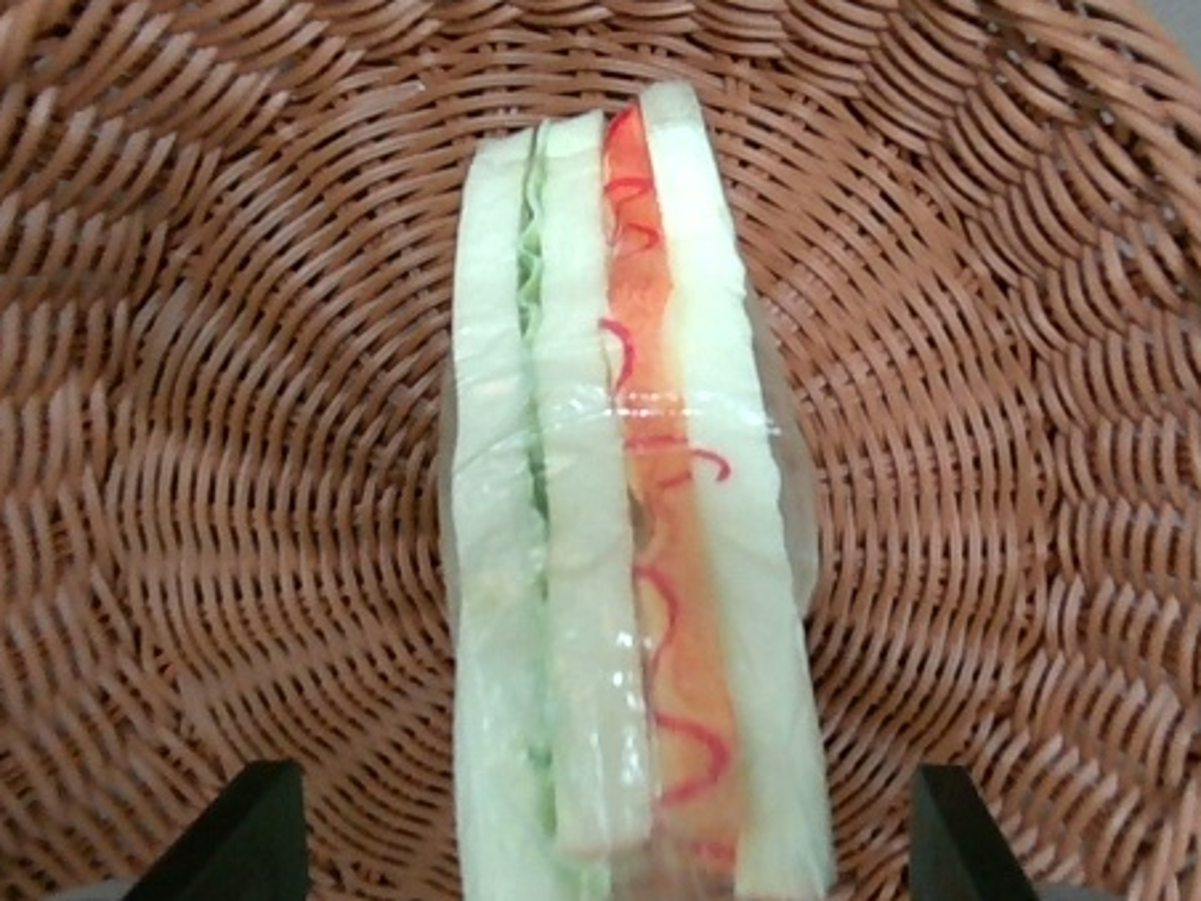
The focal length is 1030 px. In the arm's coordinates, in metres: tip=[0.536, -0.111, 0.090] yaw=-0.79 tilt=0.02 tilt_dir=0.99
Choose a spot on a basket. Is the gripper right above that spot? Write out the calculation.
Basket: pixel (144, 235)
Going straight down, the gripper lands at: (616, 779)
Gap right in the image: about -0.107 m
Gap up in the image: about 0.091 m
Image right, in the arm's axes = (cos(yaw), sin(yaw)) = (cos(-0.79), sin(-0.79)) = (0.704, -0.710)
Image up, in the arm's axes = (-sin(yaw), cos(yaw)) = (0.710, 0.704)
Move = gap right * image right + gap up * image up = -0.107 * (0.704, -0.710) + 0.091 * (0.710, 0.704) = (-0.011, 0.140) m
New position = tip + move = (0.536, -0.111) + (-0.011, 0.140) = (0.525, 0.029) m
Length of the move = sqrt((-0.011)^2 + 0.140^2) = 0.140 m
Lined up (within 0.02 m)? 0.140 >= 0.02, so no
